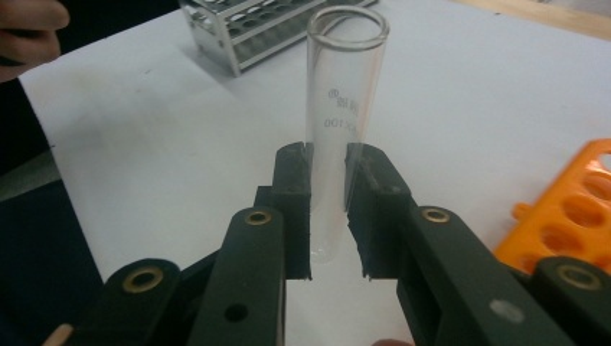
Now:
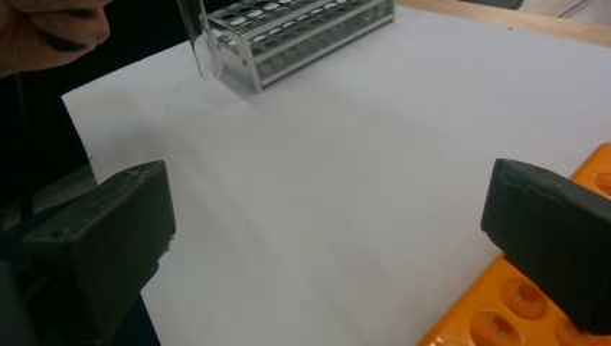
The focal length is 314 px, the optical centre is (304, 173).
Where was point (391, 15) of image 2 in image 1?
out of view
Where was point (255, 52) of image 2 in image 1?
[232, 33]
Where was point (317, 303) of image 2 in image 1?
[298, 306]
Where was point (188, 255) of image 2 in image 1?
[160, 255]
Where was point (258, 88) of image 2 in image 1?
[236, 72]
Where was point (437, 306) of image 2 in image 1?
hidden
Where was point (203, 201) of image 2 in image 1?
[177, 195]
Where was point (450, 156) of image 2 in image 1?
[435, 149]
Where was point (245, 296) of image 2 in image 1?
hidden
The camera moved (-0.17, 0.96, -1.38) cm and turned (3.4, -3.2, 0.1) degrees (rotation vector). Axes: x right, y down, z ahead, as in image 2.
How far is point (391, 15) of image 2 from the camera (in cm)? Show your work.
In image 1: out of view, so can't triangulate
Depth by eye ≈ 45.0 cm
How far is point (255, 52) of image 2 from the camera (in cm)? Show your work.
In image 1: (232, 33)
Lens distortion: small
Corrected for the turn = (232, 33) rotated by (-3.4, 3.2, -0.1) degrees = (252, 56)
Shift in y = 56 - 52 = 4 px, too small to triangulate
Depth by eye ≈ 36.3 cm
